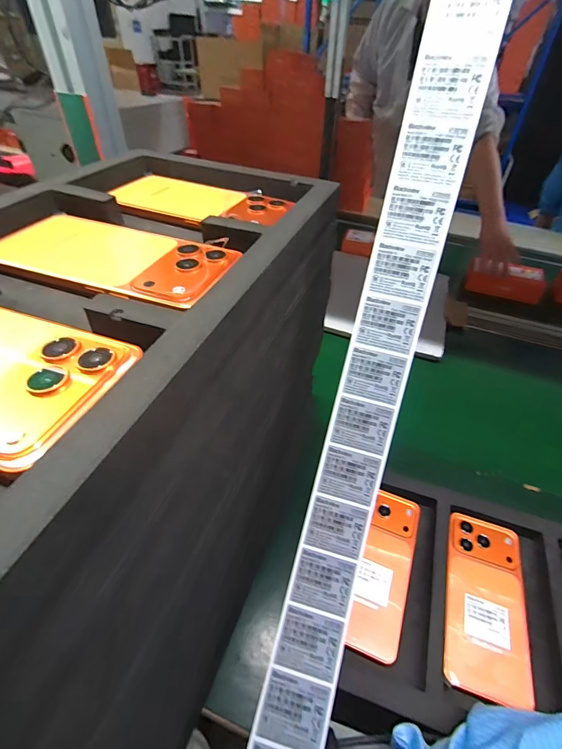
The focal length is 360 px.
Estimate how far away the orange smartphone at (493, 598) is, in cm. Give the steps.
Edges: (488, 522), (488, 701)
Physical size across the view ≈ 18.2 cm
Size in pixels = 701 − 522 = 179 px
Distance from the camera = focal length × physical size ÷ size in pixels = 360 × 18.2 ÷ 179 = 36.6 cm
